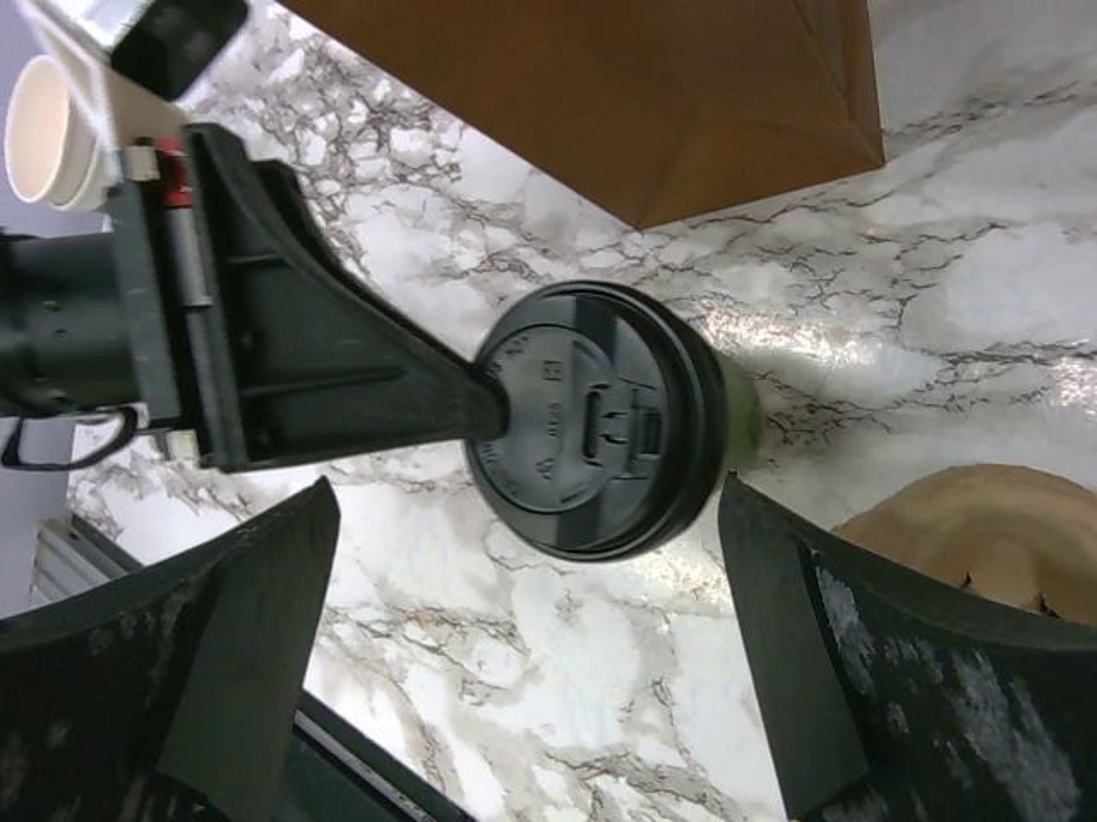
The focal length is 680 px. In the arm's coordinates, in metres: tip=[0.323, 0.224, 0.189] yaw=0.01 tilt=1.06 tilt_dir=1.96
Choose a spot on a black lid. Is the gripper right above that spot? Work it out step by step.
Black lid: pixel (604, 466)
Where the gripper would land: (625, 494)
Offset right in the picture ≈ -0.008 m
Offset up in the picture ≈ 0.007 m
Picture right, in the arm's axes = (cos(yaw), sin(yaw)) = (cos(0.01), sin(0.01)) = (1.000, 0.010)
Picture up, in the arm's axes = (-sin(yaw), cos(yaw)) = (-0.010, 1.000)
Move = offset right * picture right + offset up * picture up = -0.008 * (1.000, 0.010) + 0.007 * (-0.010, 1.000) = (-0.008, 0.007) m
Goal = tip + move = (0.323, 0.224) + (-0.008, 0.007) = (0.315, 0.231) m
Distance to move = sqrt((-0.008)^2 + 0.007^2) = 0.011 m
Lined up (within 0.02 m)? 0.011 < 0.02, so yes
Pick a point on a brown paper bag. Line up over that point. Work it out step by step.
Brown paper bag: pixel (676, 110)
Where the gripper would land: (625, 494)
Offset right in the picture ≈ 0.004 m
Offset up in the picture ≈ 0.126 m
Picture right, in the arm's axes = (cos(yaw), sin(yaw)) = (cos(0.01), sin(0.01)) = (1.000, 0.010)
Picture up, in the arm's axes = (-sin(yaw), cos(yaw)) = (-0.010, 1.000)
Move = offset right * picture right + offset up * picture up = 0.004 * (1.000, 0.010) + 0.126 * (-0.010, 1.000) = (0.003, 0.126) m
Goal = tip + move = (0.323, 0.224) + (0.003, 0.126) = (0.326, 0.350) m
Distance to move = sqrt(0.003^2 + 0.126^2) = 0.126 m
Lined up before moving (within 0.02 m)? 0.126 >= 0.02, so no
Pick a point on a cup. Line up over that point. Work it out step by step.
Cup: pixel (55, 158)
Where the gripper would land: (625, 494)
Offset right in the picture ≈ -0.392 m
Offset up in the picture ≈ 0.201 m
Picture right, in the arm's axes = (cos(yaw), sin(yaw)) = (cos(0.01), sin(0.01)) = (1.000, 0.010)
Picture up, in the arm's axes = (-sin(yaw), cos(yaw)) = (-0.010, 1.000)
Move = offset right * picture right + offset up * picture up = -0.392 * (1.000, 0.010) + 0.201 * (-0.010, 1.000) = (-0.394, 0.197) m
Goal = tip + move = (0.323, 0.224) + (-0.394, 0.197) = (-0.071, 0.421) m
Distance to move = sqrt((-0.394)^2 + 0.197^2) = 0.441 m
Lined up before moving (within 0.02 m)? 0.441 >= 0.02, so no
